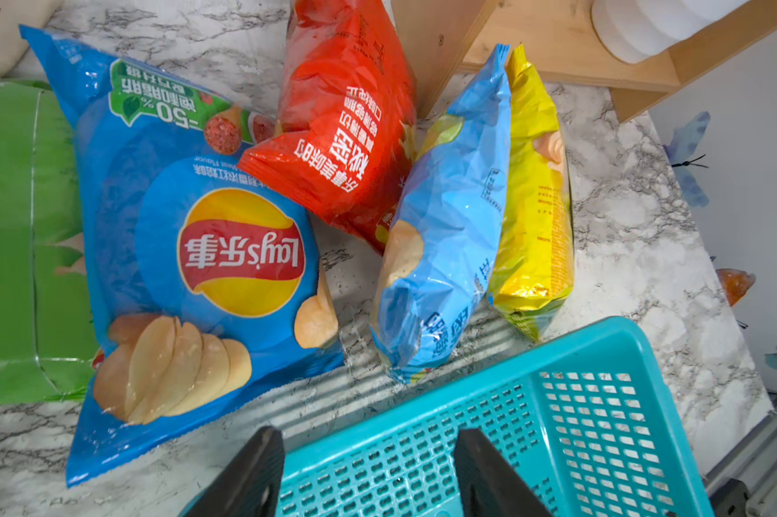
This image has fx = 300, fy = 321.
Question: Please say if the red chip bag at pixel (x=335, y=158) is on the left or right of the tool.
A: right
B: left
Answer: B

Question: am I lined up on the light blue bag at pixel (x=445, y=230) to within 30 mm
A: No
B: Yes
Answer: A

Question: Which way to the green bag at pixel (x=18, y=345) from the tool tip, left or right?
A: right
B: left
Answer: B

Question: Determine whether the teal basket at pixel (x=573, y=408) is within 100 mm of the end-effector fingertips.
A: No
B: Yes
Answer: A

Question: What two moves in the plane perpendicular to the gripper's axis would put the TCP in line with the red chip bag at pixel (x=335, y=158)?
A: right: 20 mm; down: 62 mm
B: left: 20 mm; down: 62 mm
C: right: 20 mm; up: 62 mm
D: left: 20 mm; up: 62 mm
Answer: D

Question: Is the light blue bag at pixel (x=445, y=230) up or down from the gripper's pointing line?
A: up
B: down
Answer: A

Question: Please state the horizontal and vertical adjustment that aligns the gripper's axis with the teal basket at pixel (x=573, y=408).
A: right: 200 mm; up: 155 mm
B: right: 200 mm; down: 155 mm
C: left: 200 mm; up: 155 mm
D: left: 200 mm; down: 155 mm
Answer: B

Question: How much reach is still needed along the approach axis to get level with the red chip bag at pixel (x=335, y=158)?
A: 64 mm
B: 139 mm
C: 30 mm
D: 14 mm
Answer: B

